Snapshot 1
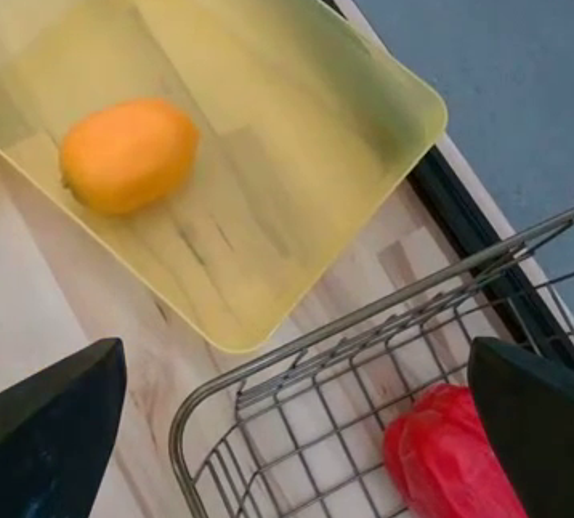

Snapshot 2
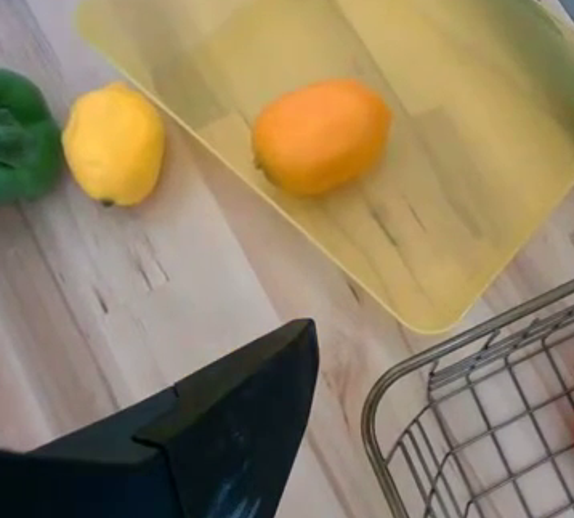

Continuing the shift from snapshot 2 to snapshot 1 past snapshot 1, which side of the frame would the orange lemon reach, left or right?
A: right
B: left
B
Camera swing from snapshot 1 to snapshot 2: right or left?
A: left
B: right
A
